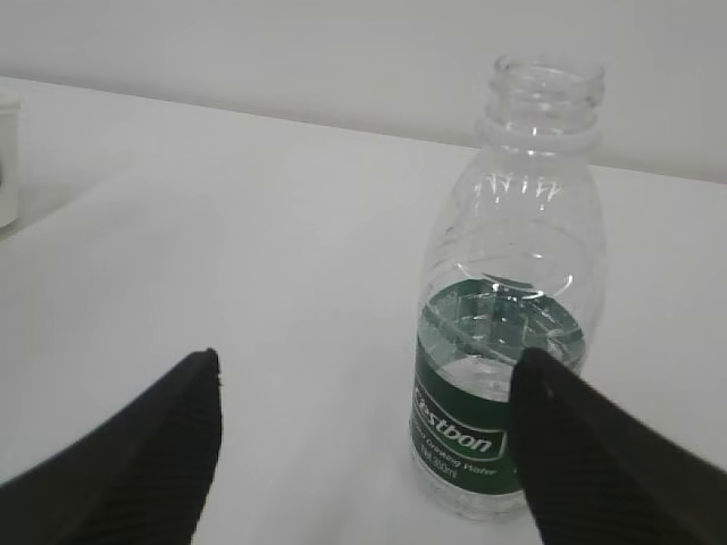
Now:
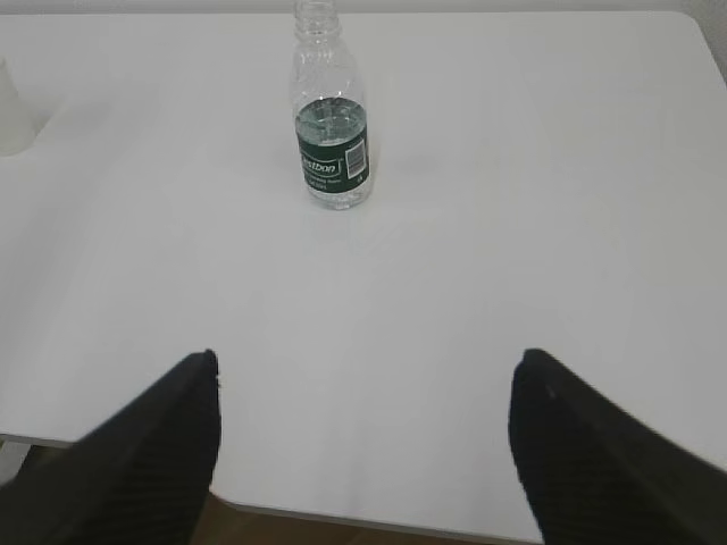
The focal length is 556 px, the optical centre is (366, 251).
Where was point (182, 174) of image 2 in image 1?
hidden
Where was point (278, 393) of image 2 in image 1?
out of view
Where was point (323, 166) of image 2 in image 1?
[463, 434]
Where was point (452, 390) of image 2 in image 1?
out of view
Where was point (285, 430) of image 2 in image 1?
out of view
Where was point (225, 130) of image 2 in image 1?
[291, 289]
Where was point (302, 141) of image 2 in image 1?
[425, 364]
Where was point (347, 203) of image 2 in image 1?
[491, 514]
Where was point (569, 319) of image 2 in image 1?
out of view
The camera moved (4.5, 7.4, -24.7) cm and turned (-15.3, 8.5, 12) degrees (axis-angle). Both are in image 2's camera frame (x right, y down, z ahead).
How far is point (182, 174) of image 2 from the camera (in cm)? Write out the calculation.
Same point in image 1: hidden, so can't triangulate
Depth by eye ≈ 53.7 cm
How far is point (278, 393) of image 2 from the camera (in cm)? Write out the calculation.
Same point in image 1: out of view, so can't triangulate
Depth by eye ≈ 38.7 cm
